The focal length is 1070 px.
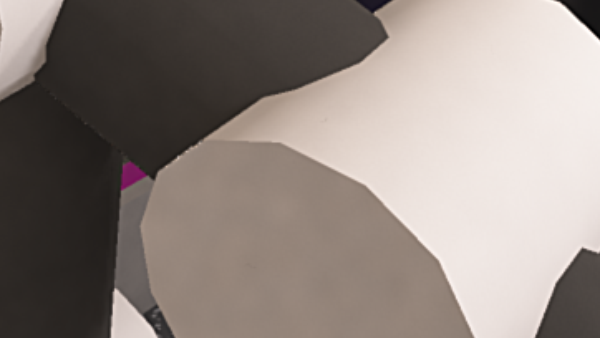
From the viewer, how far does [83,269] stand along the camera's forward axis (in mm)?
383

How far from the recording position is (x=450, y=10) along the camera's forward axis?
11.71 inches

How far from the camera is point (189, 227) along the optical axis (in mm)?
274

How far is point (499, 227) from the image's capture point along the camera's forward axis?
250mm

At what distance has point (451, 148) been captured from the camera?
253mm

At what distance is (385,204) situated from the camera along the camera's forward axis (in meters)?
0.233

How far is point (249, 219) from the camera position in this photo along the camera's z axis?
0.259 m
